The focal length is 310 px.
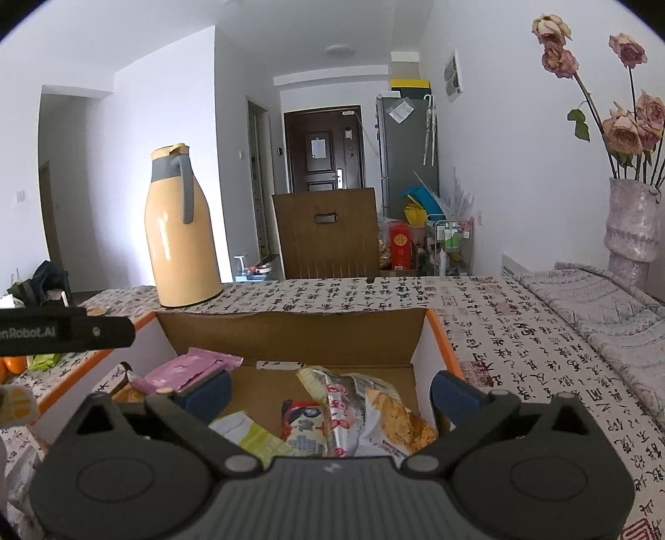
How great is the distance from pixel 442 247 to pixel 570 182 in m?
1.146

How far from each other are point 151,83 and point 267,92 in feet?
6.015

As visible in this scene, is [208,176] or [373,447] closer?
[373,447]

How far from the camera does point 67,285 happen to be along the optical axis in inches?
69.80

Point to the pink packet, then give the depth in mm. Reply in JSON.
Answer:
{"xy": [183, 370], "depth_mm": 265}

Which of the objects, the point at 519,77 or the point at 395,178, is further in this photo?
the point at 395,178

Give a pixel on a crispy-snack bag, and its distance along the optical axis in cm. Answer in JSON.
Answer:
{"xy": [370, 407], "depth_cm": 18.8}

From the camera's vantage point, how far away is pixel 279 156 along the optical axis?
405.6cm

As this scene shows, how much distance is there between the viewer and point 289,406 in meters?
0.270

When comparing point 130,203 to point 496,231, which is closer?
point 496,231

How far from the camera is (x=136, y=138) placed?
2381 millimetres

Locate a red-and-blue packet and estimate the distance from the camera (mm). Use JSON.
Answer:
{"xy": [304, 424], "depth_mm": 217}

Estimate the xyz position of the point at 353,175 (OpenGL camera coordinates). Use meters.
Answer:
(0.296, 1.924, -4.532)

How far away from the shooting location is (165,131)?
2.348 metres

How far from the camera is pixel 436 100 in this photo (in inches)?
91.79

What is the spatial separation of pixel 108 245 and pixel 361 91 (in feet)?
13.494

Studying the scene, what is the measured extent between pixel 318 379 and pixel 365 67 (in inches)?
186.47

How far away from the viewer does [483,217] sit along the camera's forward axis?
1624 millimetres

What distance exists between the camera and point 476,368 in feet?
1.022

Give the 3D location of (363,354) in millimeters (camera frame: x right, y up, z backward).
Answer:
(32, -59, -328)
